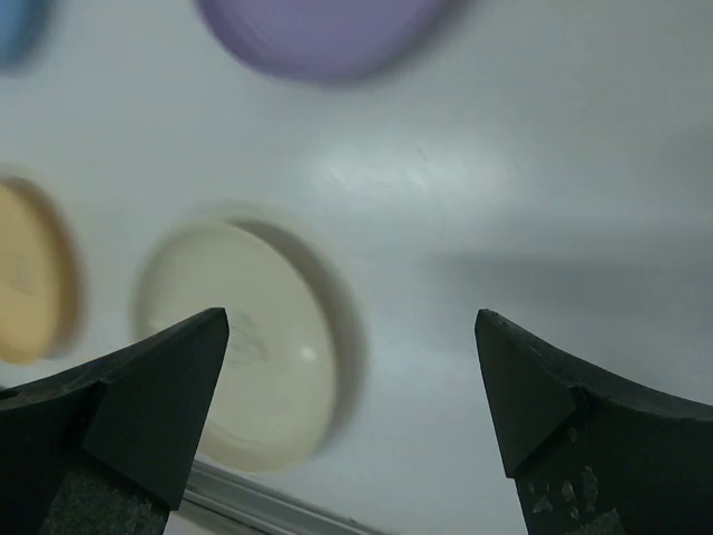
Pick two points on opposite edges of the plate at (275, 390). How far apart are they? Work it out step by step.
True size ≈ 20.7 cm
Edges: (180, 230), (303, 460)
Size in pixels = √((303 - 180)² + (460 - 230)²) = 261 px
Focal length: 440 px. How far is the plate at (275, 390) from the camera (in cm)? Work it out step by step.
Distance from the camera = focal length · true size / size in pixels = 440 · 20.7 / 261 = 34.9 cm
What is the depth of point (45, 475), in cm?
6.7
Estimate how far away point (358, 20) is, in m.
0.262
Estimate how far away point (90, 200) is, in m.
0.396
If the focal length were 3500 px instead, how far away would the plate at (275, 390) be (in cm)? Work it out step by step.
Distance from the camera = focal length · true size / size in pixels = 3500 · 20.7 / 261 = 277.6 cm
